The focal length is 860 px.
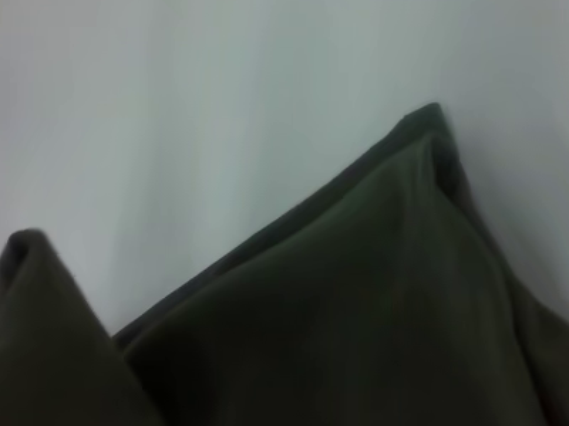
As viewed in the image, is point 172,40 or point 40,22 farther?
point 40,22

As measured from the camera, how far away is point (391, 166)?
320mm

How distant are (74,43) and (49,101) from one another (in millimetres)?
40

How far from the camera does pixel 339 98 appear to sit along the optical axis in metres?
0.357

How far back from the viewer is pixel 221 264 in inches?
15.20

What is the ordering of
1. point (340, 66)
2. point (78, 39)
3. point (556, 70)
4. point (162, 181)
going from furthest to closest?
point (78, 39) → point (162, 181) → point (340, 66) → point (556, 70)

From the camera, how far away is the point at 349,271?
12.52 inches

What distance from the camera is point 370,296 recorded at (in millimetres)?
310

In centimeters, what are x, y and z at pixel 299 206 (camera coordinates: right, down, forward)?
(0.6, -0.3, 35.9)

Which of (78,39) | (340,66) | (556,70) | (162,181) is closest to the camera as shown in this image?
(556,70)

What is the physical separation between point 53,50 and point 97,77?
6.6 centimetres

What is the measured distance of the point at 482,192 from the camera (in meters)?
0.297

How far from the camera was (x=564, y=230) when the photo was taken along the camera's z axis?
273mm

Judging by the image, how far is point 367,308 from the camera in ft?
1.015

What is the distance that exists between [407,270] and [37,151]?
12.35 inches

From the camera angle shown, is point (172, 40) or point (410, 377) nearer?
point (410, 377)

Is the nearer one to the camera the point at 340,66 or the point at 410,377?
the point at 410,377

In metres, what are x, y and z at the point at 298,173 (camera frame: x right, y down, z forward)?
(0.006, -0.017, 0.365)

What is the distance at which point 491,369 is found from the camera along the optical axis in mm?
272

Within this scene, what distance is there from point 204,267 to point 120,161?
103mm

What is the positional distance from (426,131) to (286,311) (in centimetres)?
8.6

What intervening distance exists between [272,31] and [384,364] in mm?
173

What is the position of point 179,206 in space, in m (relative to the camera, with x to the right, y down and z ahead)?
(-0.051, -0.003, 0.421)
